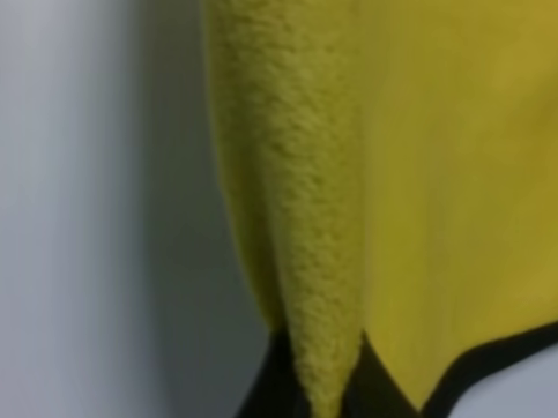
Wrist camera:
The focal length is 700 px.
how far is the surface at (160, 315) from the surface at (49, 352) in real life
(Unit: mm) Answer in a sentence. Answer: They're about 32 millimeters apart.
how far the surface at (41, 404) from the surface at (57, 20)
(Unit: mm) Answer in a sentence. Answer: My estimate is 109 millimeters.
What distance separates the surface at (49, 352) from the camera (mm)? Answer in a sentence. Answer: It's roughly 204 millimeters from the lens.
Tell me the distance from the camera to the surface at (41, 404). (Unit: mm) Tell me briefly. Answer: 204 millimeters from the camera.
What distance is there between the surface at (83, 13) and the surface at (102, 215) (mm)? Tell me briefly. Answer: Roughly 58 millimeters.
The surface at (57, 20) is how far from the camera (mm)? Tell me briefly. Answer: 201 millimeters from the camera.
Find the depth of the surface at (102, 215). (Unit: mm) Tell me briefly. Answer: Maybe 207 millimeters.
